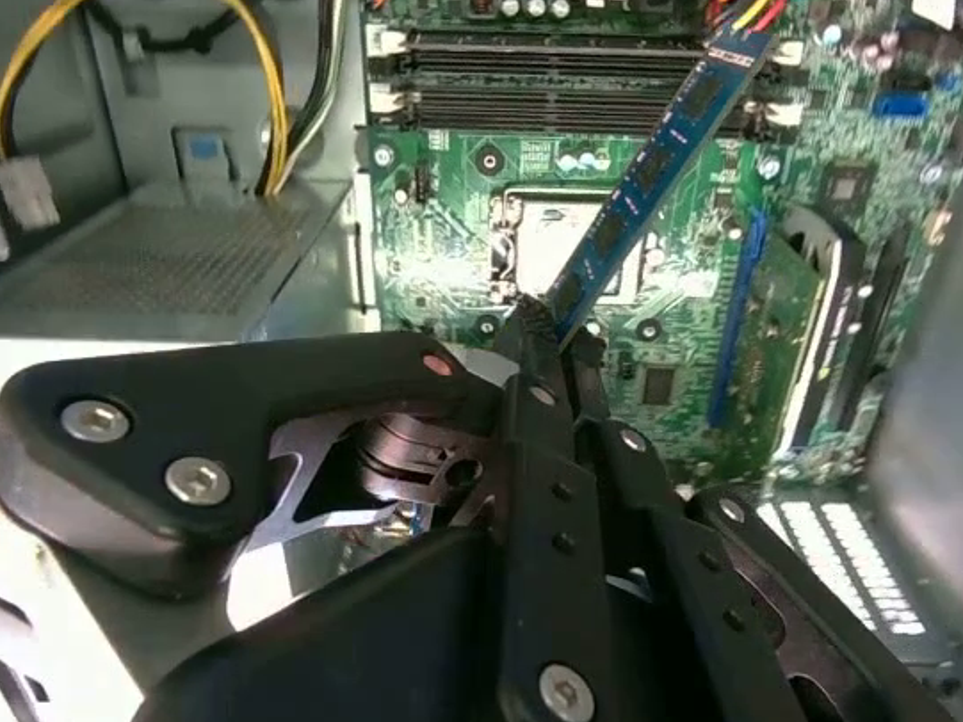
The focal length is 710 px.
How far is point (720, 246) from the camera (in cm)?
30.3
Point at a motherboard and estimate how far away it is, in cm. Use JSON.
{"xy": [753, 322], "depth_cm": 29.3}
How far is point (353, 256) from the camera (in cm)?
30.9
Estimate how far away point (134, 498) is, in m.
0.07
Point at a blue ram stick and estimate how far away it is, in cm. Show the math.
Position in the image: (718, 79)
Edges: (556, 321), (749, 32)
Size in pixels = √((749 − 556)² + (321 − 32)²) = 348 px
Physical size ≈ 7.0 cm
Distance from the camera = focal length × physical size ÷ size in pixels = 710 × 7.0 ÷ 348 = 14.3 cm
